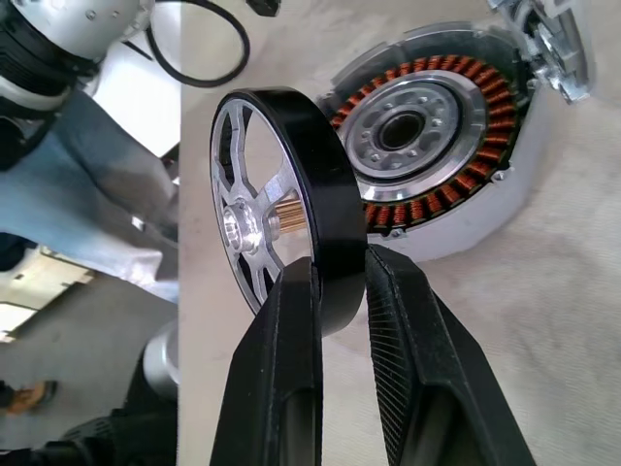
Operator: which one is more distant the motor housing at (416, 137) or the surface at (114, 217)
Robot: the surface at (114, 217)
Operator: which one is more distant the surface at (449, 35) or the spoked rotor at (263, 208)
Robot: the surface at (449, 35)
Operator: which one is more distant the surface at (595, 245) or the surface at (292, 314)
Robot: the surface at (595, 245)
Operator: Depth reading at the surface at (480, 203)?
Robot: about 0.130 m
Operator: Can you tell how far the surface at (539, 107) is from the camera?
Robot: about 0.130 m
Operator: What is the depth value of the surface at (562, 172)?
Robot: about 0.128 m
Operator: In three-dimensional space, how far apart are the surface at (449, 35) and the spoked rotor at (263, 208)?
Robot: about 0.113 m
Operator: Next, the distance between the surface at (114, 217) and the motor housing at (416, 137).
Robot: about 0.903 m
